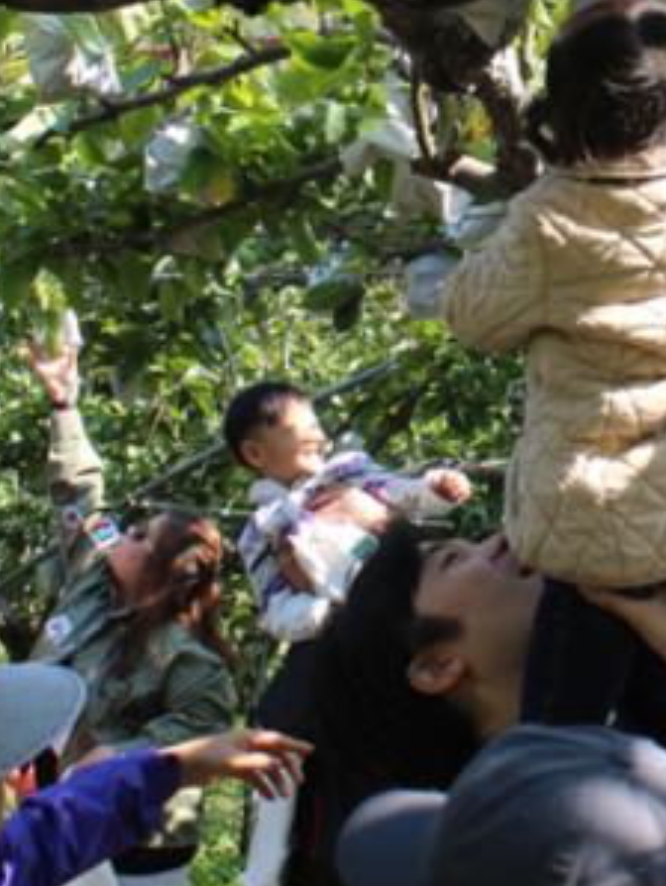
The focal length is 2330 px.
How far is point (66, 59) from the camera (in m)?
4.16
